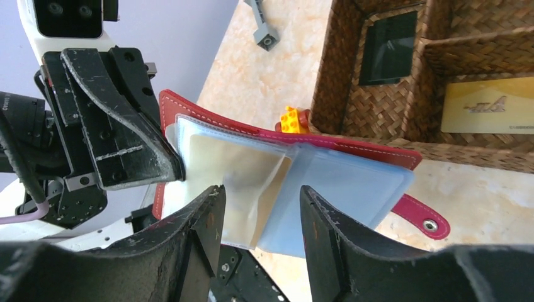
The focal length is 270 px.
Operator: I'm trying to figure out where the tan-gold card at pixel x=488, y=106 is compared to the tips of the gripper fingers. Can you give me x, y, z in inches? The axes follow the camera: x right, y down, z forward.
Robot: (8.8, -2.6, 4.6)
